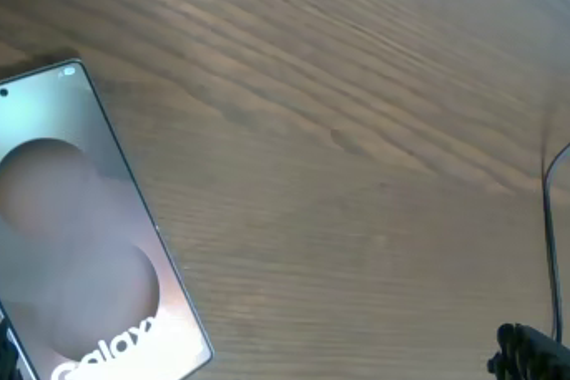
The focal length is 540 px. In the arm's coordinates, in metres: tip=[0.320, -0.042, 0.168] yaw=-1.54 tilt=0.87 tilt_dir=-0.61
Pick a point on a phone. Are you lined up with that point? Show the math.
Phone: pixel (19, 145)
Going straight down, the gripper lands at: (36, 303)
Gap right in the image: about -0.014 m
Gap up in the image: about 0.068 m
Image right, in the arm's axes = (cos(yaw), sin(yaw)) = (cos(-1.54), sin(-1.54)) = (0.031, -1.000)
Image up, in the arm's axes = (-sin(yaw), cos(yaw)) = (1.000, 0.031)
Move = gap right * image right + gap up * image up = -0.014 * (0.031, -1.000) + 0.068 * (1.000, 0.031) = (0.068, 0.016) m
Target = tip + move = (0.320, -0.042) + (0.068, 0.016) = (0.388, -0.026) m
Length of the move = sqrt(0.068^2 + 0.016^2) = 0.070 m
Lined up (within 0.02 m)? 0.070 >= 0.02, so no
